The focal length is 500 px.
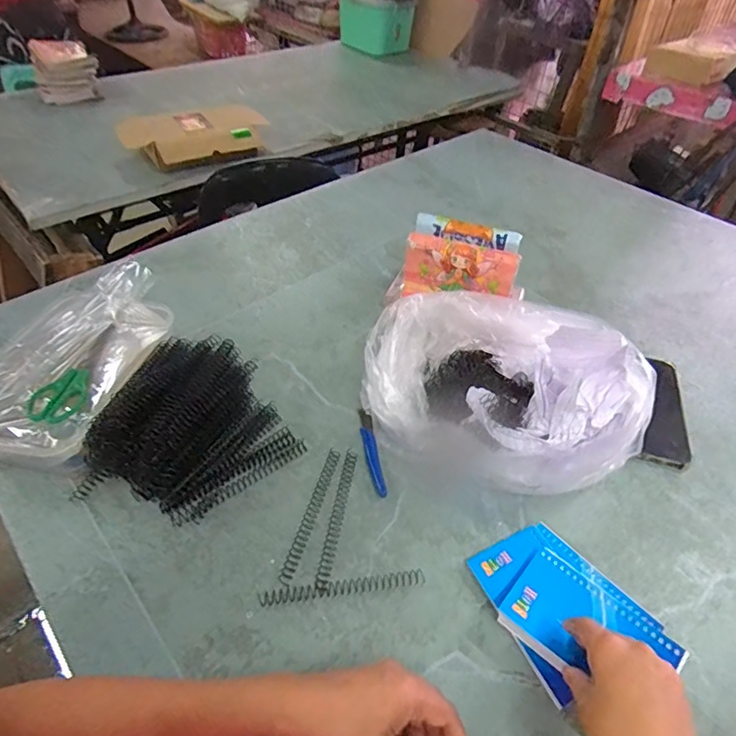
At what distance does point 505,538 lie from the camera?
0.50 metres

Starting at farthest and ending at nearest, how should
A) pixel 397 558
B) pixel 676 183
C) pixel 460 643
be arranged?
pixel 676 183 → pixel 397 558 → pixel 460 643

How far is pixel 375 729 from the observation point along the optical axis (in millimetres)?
316

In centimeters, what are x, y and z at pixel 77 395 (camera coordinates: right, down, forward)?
(-33.1, 3.1, 56.7)

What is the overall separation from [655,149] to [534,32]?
1276mm

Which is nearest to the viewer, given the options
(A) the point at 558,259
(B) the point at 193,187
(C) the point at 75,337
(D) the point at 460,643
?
(D) the point at 460,643

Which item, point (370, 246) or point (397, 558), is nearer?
point (397, 558)

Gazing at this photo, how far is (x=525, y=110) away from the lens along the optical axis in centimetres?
253.2

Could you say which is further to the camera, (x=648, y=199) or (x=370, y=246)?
(x=648, y=199)

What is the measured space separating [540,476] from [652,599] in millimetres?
146

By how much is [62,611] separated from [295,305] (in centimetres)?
47.6

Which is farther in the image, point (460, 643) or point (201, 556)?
point (201, 556)

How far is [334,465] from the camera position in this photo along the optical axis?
0.55 meters

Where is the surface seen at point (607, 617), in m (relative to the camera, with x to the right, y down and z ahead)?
(0.203, 0.212, 0.422)

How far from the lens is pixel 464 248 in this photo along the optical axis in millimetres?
659

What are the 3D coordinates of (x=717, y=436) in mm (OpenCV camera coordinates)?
(426, 83, 606)

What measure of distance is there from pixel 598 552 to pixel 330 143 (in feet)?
4.91

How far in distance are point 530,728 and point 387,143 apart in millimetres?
2162

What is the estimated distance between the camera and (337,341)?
698mm

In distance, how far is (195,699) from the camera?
32.6 cm

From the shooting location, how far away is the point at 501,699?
0.40m

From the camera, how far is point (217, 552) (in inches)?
19.14

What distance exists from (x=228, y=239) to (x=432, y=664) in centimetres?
72.9
